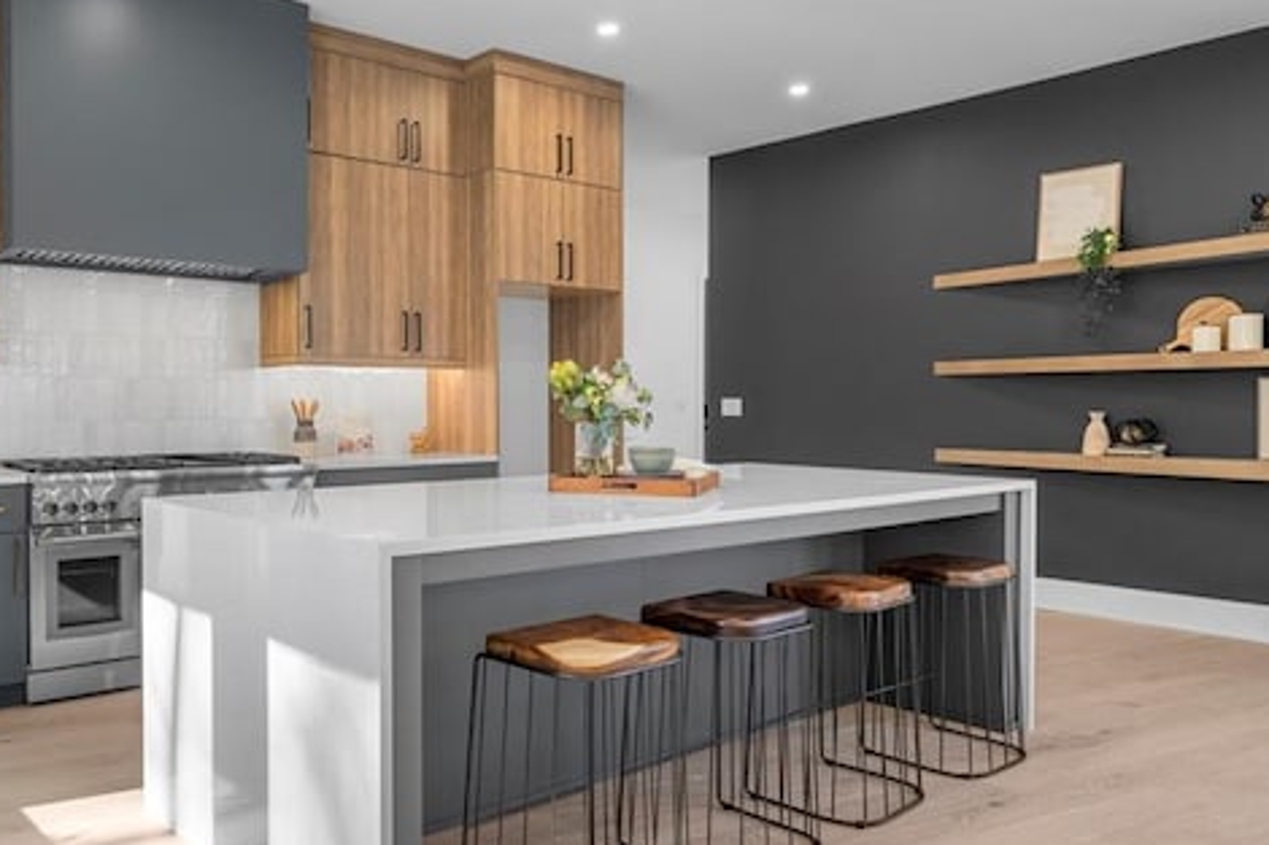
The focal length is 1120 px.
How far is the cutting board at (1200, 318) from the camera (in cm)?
526.2
